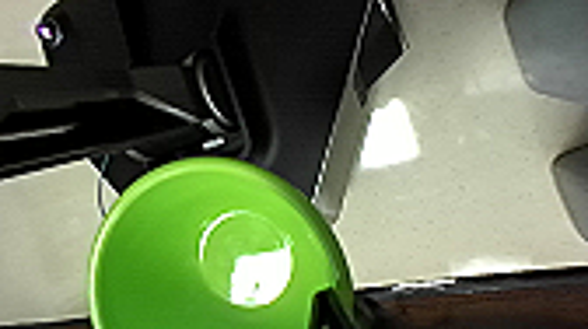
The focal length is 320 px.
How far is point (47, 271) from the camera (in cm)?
131.8
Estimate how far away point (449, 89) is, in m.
0.67
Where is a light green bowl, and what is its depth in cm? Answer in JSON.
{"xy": [222, 250], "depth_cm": 19.6}
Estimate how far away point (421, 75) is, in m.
0.68
